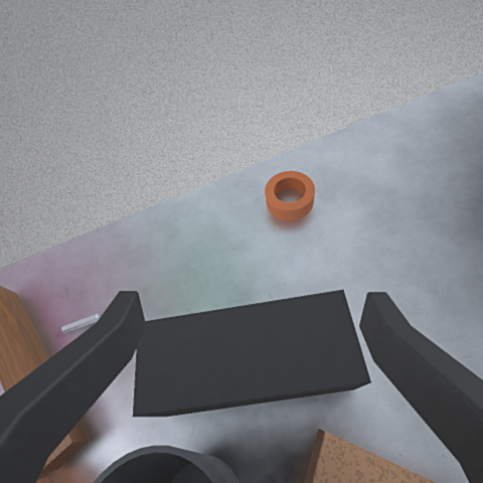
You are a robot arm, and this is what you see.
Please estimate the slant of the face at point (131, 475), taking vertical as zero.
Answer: About 8°.
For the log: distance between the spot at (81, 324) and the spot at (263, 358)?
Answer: About 18cm.
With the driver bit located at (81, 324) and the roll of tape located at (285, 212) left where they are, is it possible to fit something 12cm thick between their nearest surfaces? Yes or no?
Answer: Yes.
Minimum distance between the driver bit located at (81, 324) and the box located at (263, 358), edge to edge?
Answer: About 7cm.
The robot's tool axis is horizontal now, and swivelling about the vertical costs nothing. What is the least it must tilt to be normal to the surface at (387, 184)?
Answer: About 90°.
